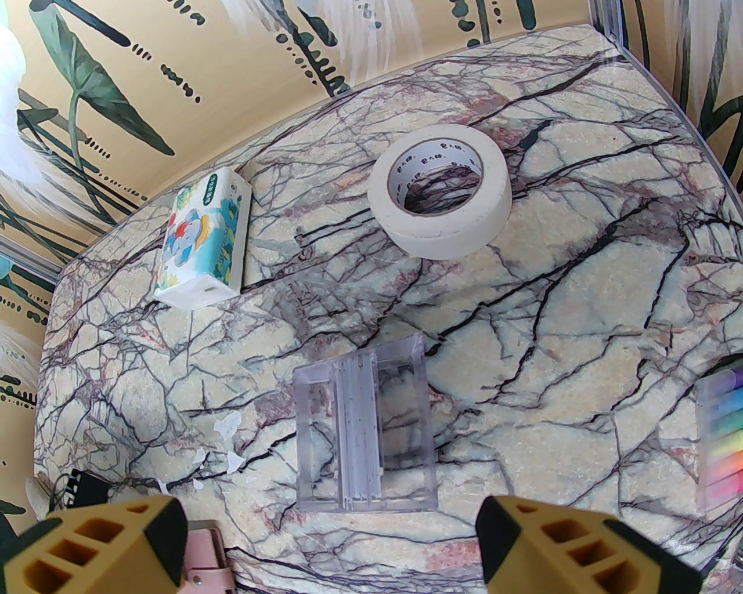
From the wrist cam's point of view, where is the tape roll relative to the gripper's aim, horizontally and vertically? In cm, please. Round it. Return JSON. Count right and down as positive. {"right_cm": 9, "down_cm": -2}
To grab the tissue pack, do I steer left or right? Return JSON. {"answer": "left"}
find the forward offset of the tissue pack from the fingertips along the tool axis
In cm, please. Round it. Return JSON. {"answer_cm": 29}
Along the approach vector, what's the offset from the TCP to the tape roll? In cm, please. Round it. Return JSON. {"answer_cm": 28}
